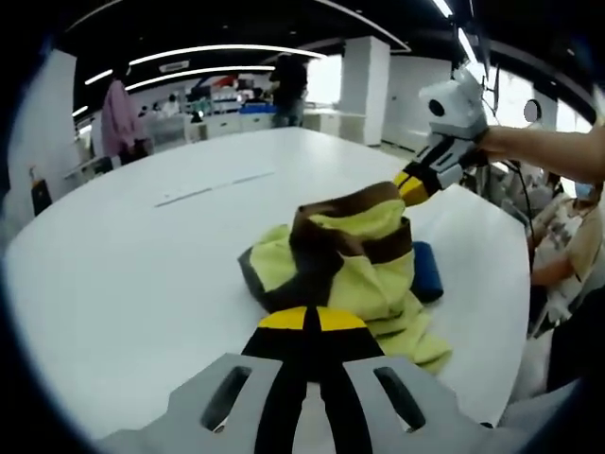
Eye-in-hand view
> How far is the thin pale strip seen at (212, 188) to the crumpled yellow-green garment seen at (364, 270) (cm)? Roughly is fine.
Approx. 37 centimeters.
> What's the distance from my viewpoint to the thin pale strip seen at (212, 188) (cm)? Roughly is fine.
Approx. 38 centimeters.
> How long would a straight line from the surface at (393, 323) to the surface at (294, 296) be (cm)? Roughly is fine.
Approx. 8 centimeters.
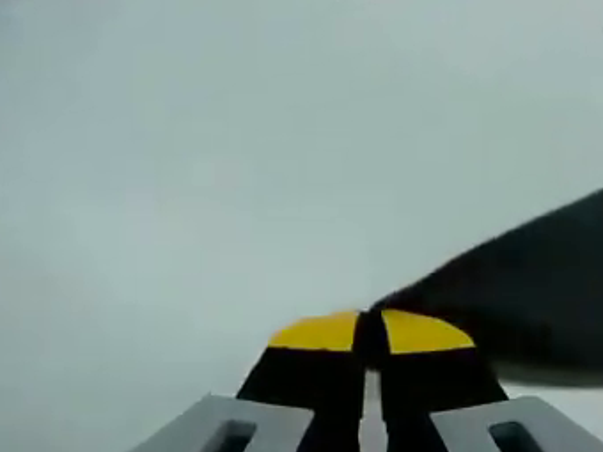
> How far is the surface at (355, 2) to the surface at (75, 23) (cm)? Roughly is fine.
Approx. 35 centimeters.
> What's the distance from my viewpoint to the white table seen at (227, 142) (cm)? Roughly is fine.
Approx. 22 centimeters.
> How long would a straight line from the white table seen at (227, 142) to the surface at (203, 335) be (cm)? Roughly is fine.
Approx. 11 centimeters.
